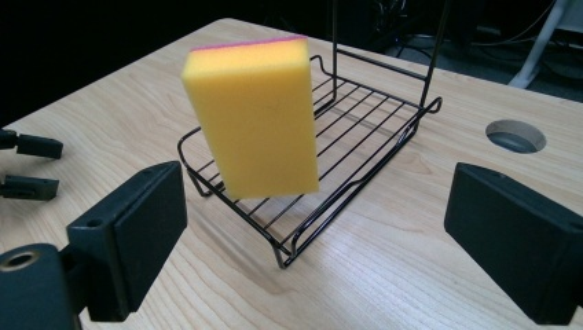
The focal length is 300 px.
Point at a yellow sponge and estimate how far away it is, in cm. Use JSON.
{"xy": [245, 79], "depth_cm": 15.8}
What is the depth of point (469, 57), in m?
1.575
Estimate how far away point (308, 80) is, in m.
0.158
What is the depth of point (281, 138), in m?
0.186
